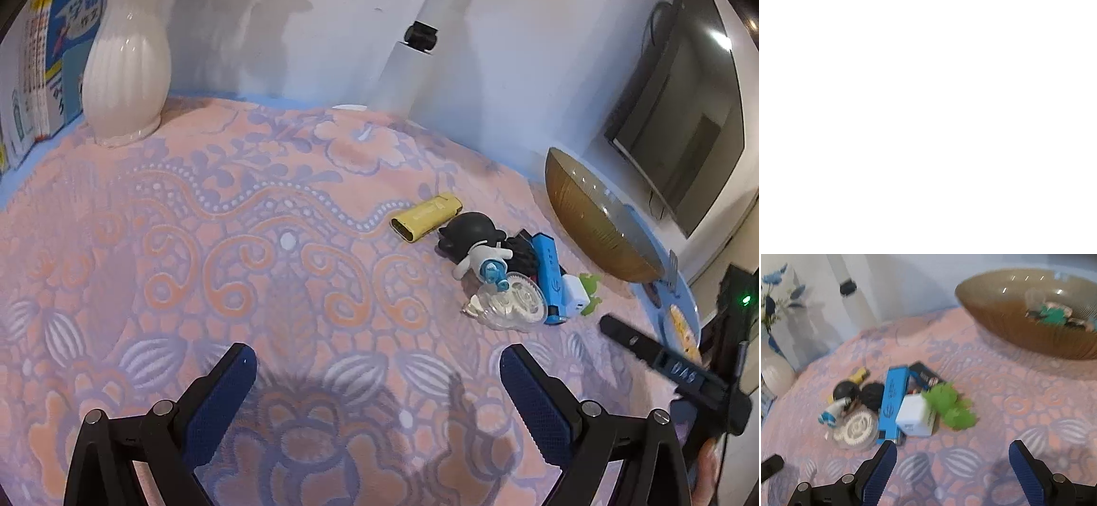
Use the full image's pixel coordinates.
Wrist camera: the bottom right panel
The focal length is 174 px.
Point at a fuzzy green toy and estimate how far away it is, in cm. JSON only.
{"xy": [949, 405], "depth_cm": 14.2}
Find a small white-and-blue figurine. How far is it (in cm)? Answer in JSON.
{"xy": [833, 412], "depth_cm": 16.3}
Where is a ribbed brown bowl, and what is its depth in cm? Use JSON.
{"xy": [1048, 338], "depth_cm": 12.0}
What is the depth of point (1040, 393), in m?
0.15
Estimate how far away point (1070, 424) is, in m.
0.12
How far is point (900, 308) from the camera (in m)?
0.37
